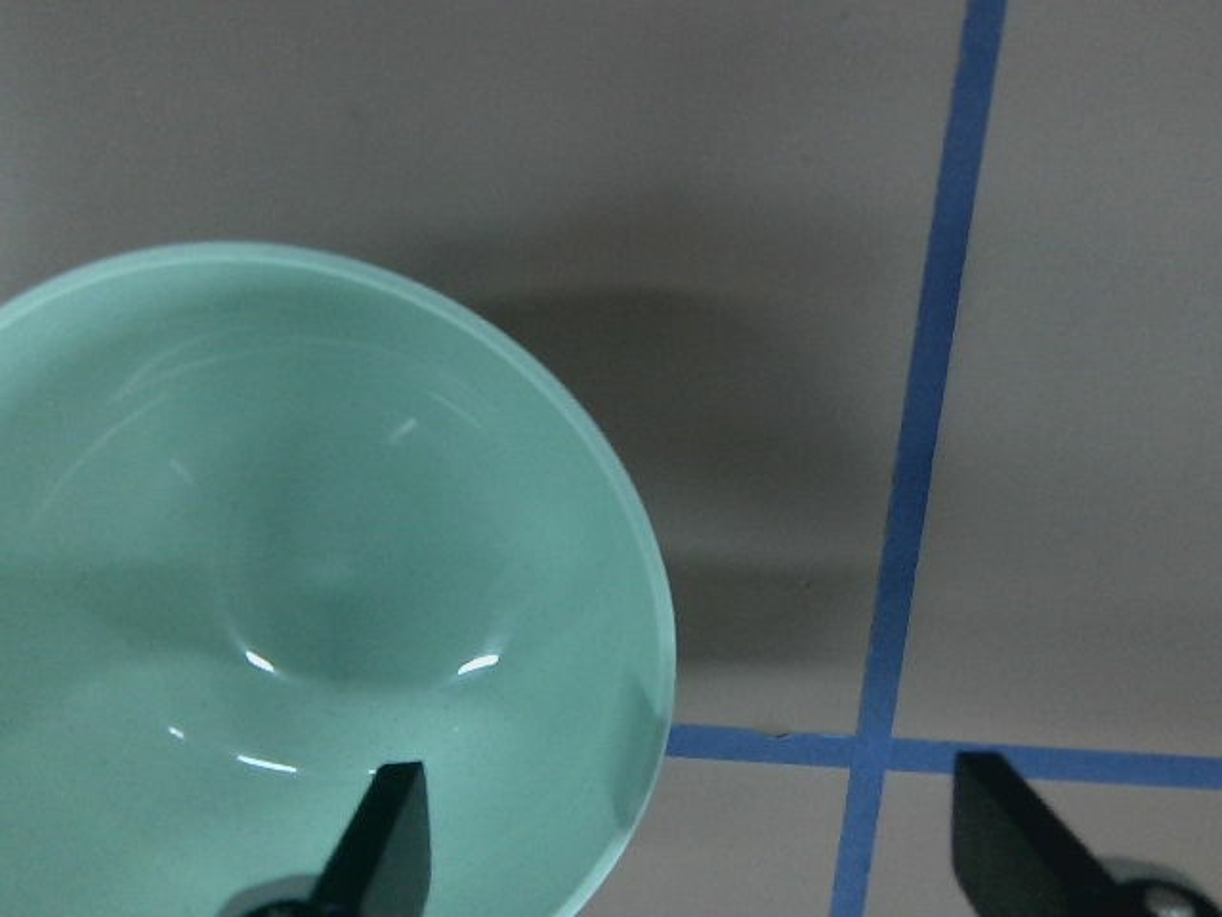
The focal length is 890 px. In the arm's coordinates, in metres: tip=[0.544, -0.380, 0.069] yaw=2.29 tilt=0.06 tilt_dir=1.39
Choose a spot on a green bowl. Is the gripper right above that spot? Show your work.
Green bowl: pixel (319, 539)
Going straight down, the gripper lands at: (680, 760)
Offset right in the image ≈ -0.081 m
Offset up in the image ≈ 0.032 m
Image right, in the arm's axes = (cos(yaw), sin(yaw)) = (cos(2.29), sin(2.29)) = (-0.659, 0.752)
Image up, in the arm's axes = (-sin(yaw), cos(yaw)) = (-0.752, -0.659)
Move = offset right × image right + offset up × image up = -0.081 × (-0.659, 0.752) + 0.032 × (-0.752, -0.659) = (0.029, -0.082) m
Target = tip + move = (0.544, -0.380) + (0.029, -0.082) = (0.573, -0.462) m
Length of the move = √(0.029² + (-0.082)²) = 0.087 m
Lined up (within 0.02 m)? 0.087 ≥ 0.02, so no
